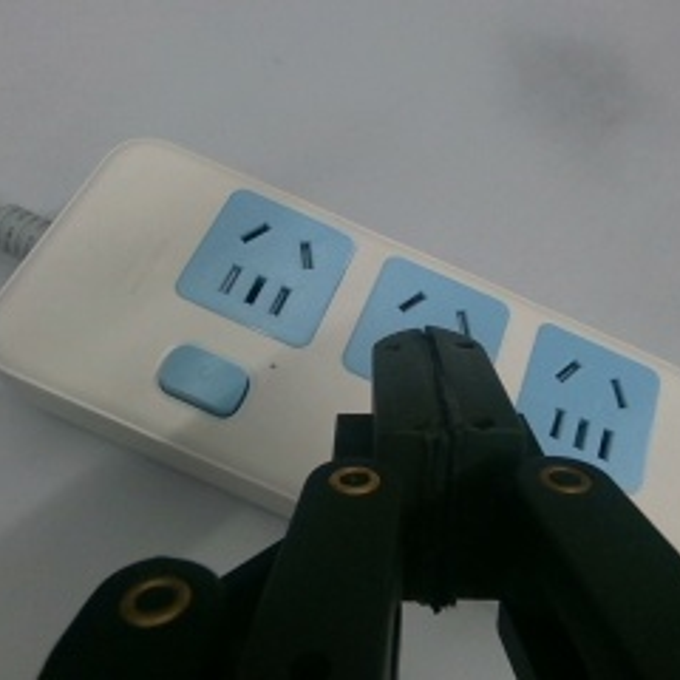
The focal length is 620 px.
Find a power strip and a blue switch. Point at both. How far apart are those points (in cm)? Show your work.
Power strip: at (196, 307), depth ≈ 14.1 cm
Blue switch: at (199, 378), depth ≈ 13.4 cm
Difference in the image plane ≈ 1.6 cm
Depth difference = 14.1 - 13.4 = 0.7 cm
Distance = √(difference in the image plane² + depth difference²) = √(1.6² + 0.7²) = 1.7 cm
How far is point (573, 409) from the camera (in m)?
0.148
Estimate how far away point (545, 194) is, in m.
0.211
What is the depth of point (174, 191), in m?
0.152
